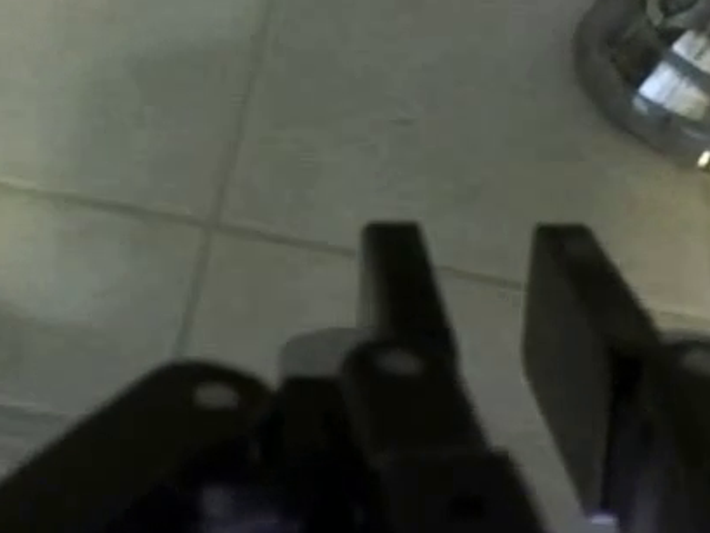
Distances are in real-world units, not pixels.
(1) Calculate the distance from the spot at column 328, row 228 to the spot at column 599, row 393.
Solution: About 5.4 inches
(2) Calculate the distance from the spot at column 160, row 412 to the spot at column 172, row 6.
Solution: About 8.4 inches
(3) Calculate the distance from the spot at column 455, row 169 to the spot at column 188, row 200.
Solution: About 2.5 inches
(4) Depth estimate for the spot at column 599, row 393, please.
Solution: About 5.6 inches
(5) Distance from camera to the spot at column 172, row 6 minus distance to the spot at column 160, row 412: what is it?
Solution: About 7.7 inches
